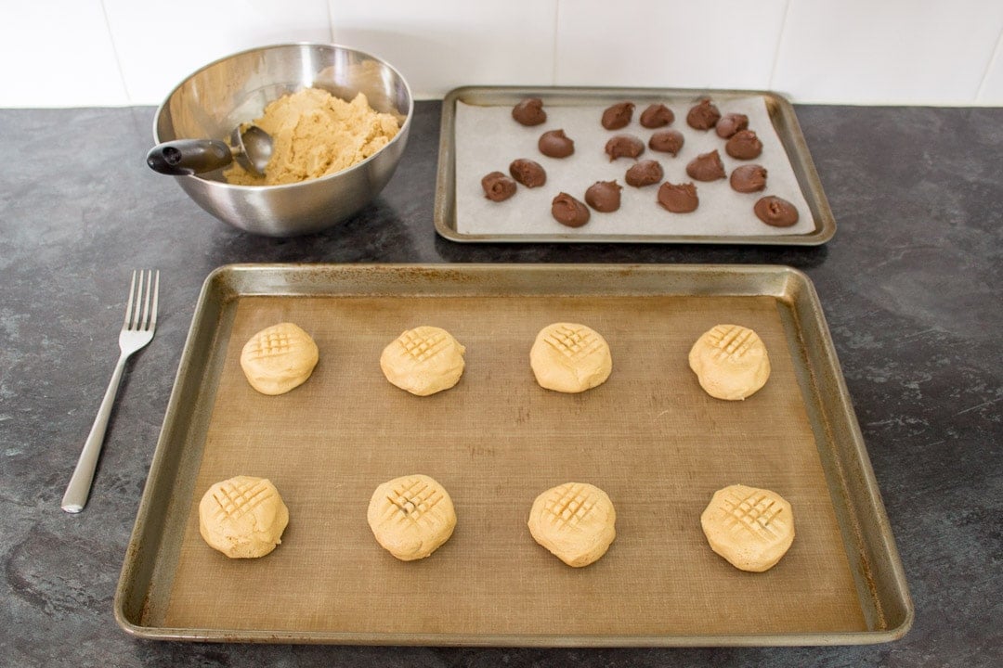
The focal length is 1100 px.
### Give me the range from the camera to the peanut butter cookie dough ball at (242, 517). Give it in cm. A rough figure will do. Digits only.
68

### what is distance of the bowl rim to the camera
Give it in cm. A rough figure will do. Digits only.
89

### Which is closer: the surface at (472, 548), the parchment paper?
surface at (472, 548)

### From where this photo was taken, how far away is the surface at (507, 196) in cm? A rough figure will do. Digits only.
88

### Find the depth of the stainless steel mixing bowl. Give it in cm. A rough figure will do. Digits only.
90

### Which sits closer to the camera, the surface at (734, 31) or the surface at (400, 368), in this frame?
surface at (400, 368)

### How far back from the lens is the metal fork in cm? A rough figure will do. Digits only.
79

